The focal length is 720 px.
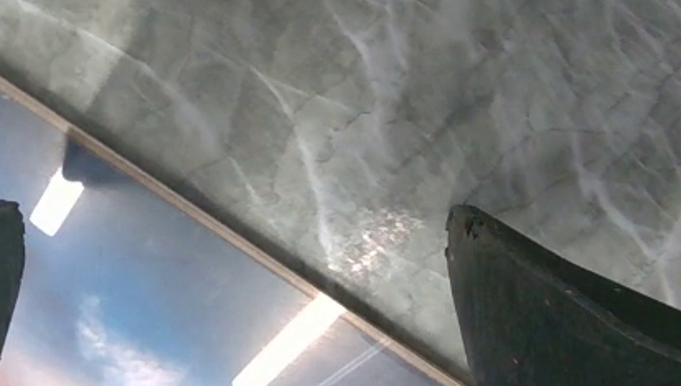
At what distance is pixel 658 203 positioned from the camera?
5.98 inches

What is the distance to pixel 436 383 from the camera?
17.6 centimetres

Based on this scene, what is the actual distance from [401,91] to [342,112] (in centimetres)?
1.3

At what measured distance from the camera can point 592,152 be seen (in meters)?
0.148

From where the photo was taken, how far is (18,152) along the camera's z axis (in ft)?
0.524

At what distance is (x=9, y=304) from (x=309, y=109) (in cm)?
7.1

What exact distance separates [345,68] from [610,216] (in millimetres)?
62

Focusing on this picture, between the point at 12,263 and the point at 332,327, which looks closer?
the point at 12,263

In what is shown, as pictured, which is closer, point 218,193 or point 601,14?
point 601,14

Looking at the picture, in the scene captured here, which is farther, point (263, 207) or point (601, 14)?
point (263, 207)

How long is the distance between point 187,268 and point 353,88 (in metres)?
0.060

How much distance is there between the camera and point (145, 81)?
150 millimetres

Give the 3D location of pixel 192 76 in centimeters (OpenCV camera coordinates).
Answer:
(-3.2, -2.5, 14.8)

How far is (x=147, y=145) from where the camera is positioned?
15.6cm

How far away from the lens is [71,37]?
146 mm

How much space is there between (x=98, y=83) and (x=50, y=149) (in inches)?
0.84

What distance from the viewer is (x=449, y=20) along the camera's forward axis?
0.138 meters

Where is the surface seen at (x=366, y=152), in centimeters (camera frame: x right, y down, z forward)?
(0.5, -0.9, 15.2)

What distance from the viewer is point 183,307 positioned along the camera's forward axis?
0.174 m

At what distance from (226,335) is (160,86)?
0.210ft

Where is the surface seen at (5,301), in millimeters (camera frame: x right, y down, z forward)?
(-65, 21, 134)
